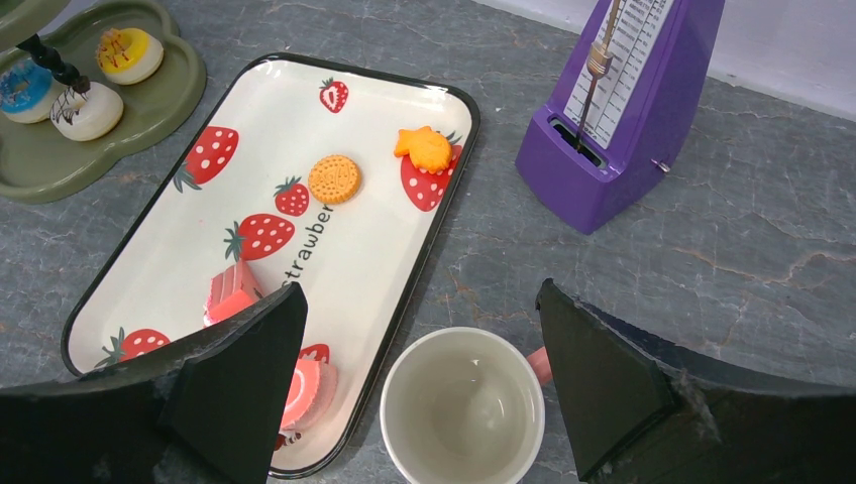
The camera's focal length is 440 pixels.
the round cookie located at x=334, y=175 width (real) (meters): 0.05
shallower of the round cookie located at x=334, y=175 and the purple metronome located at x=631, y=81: purple metronome
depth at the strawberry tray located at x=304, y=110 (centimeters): 44
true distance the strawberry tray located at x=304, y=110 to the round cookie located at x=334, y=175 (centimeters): 10
